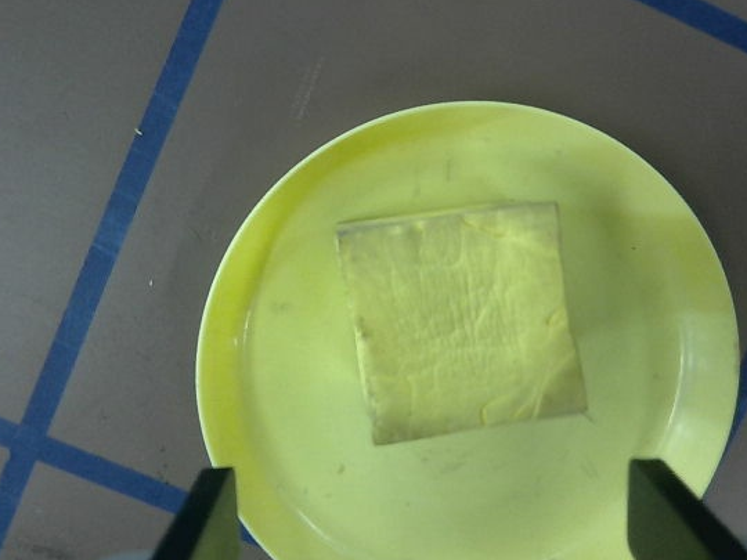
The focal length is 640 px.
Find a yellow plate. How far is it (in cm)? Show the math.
Position in the image: (519, 495)
Endpoints: (199, 336), (736, 336)
Size in the image = 736 - 199 = 537 px
Actual size ≈ 18.6 cm
Depth = focal length · actual size / size in the image = 640 · 18.6 / 537 = 22.2 cm
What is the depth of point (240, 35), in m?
0.223
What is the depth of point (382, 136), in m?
0.216
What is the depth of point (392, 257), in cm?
22.8
